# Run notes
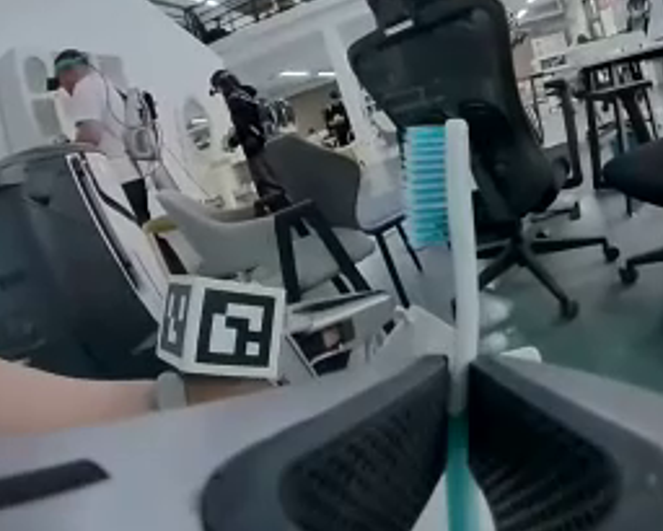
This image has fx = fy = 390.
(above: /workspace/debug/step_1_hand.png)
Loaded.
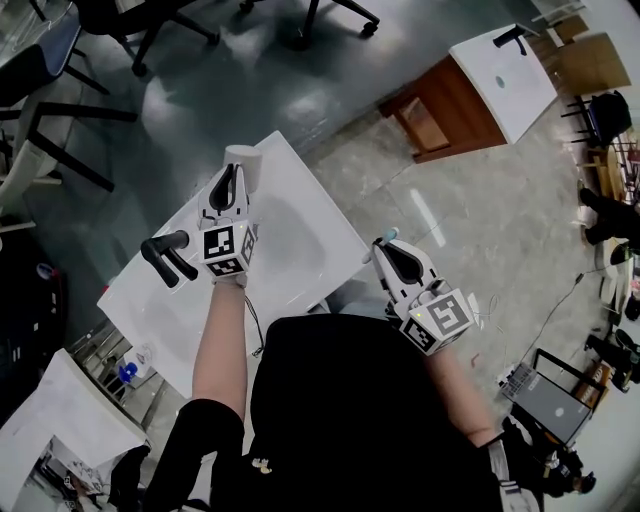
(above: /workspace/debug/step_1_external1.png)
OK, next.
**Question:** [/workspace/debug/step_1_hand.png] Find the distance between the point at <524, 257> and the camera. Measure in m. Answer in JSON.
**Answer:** {"result_m": 1.28}

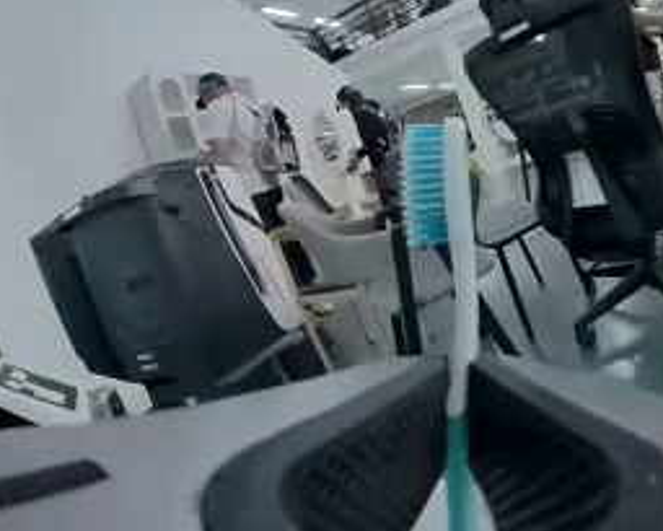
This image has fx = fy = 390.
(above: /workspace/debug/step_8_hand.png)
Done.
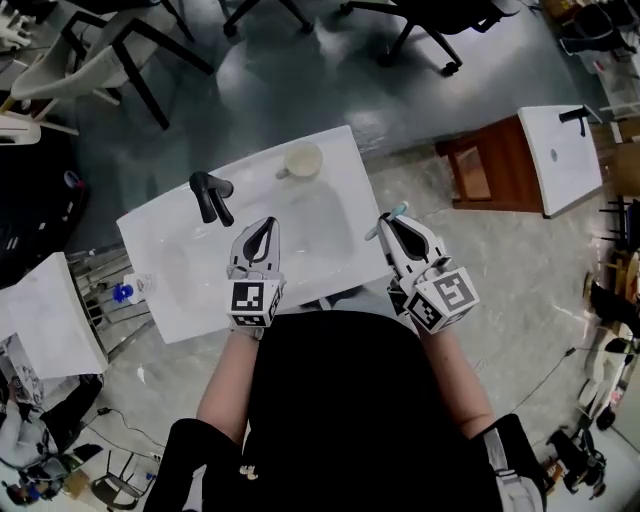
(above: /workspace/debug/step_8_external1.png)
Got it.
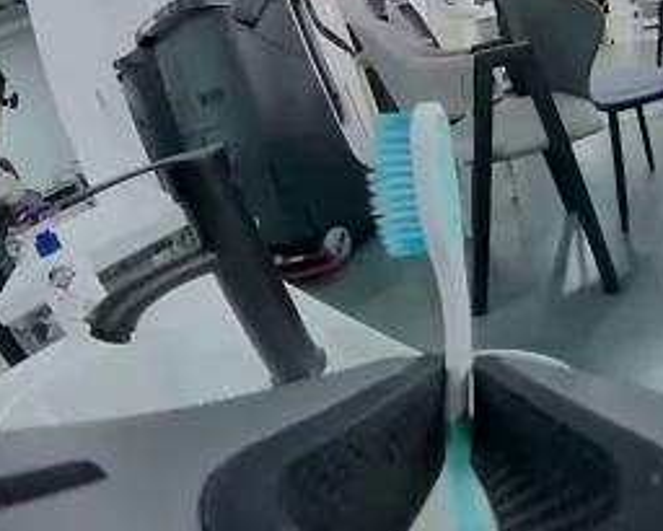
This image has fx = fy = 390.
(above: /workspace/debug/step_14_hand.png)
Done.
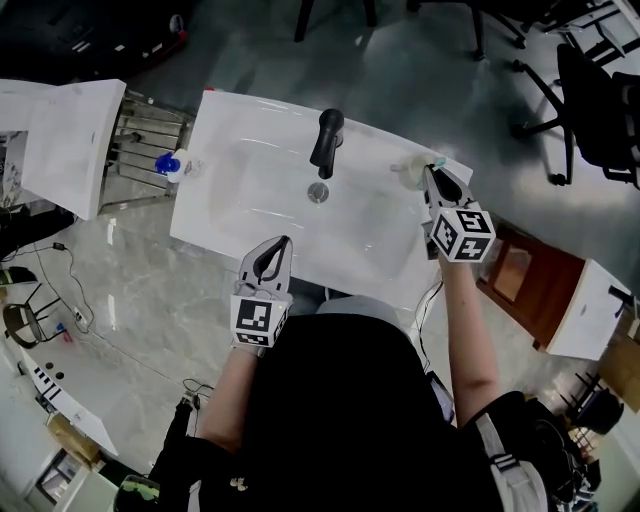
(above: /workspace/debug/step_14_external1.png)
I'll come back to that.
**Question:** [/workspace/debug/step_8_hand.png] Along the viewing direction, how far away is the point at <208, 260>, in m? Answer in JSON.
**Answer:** {"result_m": 1.51}

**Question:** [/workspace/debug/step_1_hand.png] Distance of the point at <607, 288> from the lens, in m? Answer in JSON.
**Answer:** {"result_m": 1.11}

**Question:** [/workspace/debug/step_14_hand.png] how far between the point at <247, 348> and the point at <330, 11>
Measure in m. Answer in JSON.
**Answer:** {"result_m": 1.40}

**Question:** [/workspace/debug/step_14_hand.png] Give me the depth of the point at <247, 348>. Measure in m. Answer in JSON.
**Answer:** {"result_m": 0.38}

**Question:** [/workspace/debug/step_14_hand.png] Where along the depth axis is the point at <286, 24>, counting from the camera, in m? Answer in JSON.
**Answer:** {"result_m": 1.20}

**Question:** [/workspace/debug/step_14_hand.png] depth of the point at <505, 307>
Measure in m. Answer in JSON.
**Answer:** {"result_m": 0.95}

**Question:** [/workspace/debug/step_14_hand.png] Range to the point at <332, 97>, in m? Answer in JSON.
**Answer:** {"result_m": 1.37}

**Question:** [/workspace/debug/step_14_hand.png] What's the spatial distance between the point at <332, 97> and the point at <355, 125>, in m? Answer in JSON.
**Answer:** {"result_m": 0.14}

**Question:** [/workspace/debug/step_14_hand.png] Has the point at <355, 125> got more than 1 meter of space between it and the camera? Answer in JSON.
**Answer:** {"result": true}

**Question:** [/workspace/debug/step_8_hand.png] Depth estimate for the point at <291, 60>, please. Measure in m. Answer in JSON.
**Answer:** {"result_m": 3.98}

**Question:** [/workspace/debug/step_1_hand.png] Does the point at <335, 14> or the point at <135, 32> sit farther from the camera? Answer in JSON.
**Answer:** {"result": "point at <335, 14>"}

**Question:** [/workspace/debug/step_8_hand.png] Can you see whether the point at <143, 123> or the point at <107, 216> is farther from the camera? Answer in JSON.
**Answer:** {"result": "point at <143, 123>"}

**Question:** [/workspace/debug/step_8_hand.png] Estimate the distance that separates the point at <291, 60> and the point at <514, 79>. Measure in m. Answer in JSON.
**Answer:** {"result_m": 3.66}

